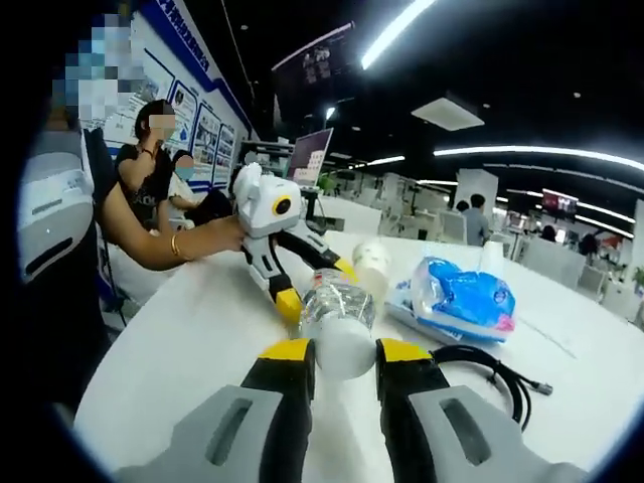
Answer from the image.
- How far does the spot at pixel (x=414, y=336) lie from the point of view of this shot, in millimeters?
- Approx. 236 mm.
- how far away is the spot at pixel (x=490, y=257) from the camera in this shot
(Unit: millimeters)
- Approx. 222 mm.
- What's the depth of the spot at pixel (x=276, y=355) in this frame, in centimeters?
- Approx. 8.6 cm.
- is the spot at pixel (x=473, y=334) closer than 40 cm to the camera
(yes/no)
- Yes.
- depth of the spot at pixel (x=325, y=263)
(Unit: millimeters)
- Approx. 283 mm.
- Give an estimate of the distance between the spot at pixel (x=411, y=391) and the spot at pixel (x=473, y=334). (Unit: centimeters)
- Approx. 19.5 cm.
